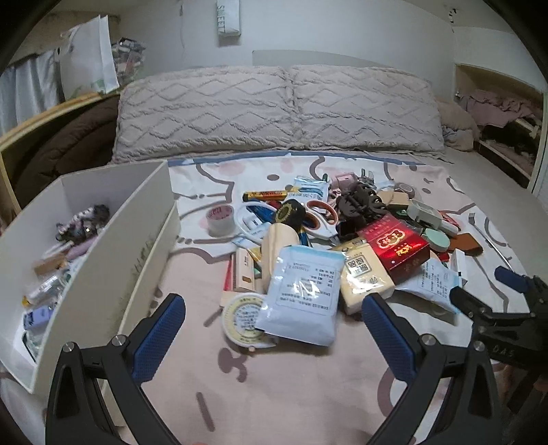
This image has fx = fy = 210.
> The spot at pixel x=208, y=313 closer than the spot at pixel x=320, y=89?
yes
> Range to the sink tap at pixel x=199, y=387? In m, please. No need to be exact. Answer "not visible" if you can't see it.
not visible
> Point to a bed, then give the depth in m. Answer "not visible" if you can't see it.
x=308, y=377, 0.15 m
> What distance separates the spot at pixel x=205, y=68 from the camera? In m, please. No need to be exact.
0.57 m
